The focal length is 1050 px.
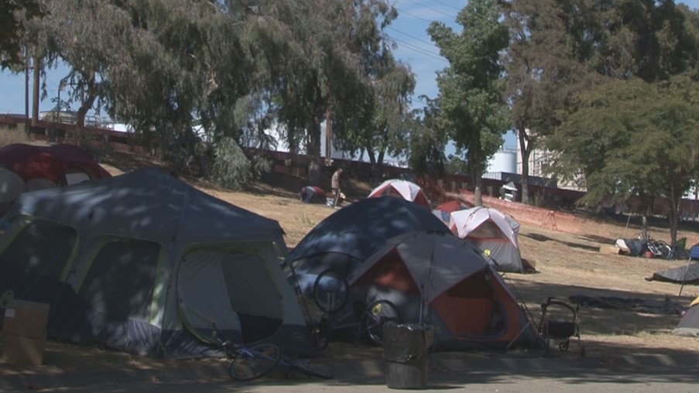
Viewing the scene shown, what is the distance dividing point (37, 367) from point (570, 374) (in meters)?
7.38

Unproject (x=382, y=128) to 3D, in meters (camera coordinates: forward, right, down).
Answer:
(50.86, 1.61, -3.31)

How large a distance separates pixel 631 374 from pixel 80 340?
7.79 metres

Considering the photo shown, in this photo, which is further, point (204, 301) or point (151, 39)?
point (151, 39)

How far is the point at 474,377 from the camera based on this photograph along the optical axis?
47.2 ft

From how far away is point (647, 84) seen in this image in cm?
4689

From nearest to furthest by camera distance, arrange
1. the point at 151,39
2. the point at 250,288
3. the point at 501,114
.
the point at 250,288 < the point at 151,39 < the point at 501,114

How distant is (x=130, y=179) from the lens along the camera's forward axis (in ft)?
50.8

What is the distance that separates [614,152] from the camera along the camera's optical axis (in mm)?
44316

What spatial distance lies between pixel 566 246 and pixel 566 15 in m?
21.1

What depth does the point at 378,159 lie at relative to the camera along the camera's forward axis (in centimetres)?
6042

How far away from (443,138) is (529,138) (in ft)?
25.2

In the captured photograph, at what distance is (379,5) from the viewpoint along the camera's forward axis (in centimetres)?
4921

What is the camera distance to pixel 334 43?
43608mm

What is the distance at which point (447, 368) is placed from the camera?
49.6ft

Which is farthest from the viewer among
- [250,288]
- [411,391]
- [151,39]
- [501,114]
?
[501,114]

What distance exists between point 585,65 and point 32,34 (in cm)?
3281

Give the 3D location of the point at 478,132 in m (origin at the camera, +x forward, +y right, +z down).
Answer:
(55.49, 6.81, -3.36)

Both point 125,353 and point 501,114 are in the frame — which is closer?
point 125,353

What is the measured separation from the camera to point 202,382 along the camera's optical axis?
13.0m

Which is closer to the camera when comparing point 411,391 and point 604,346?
point 411,391

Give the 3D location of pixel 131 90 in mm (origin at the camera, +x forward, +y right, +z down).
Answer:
(37306, -7719, -3737)

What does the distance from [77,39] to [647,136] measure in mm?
22794
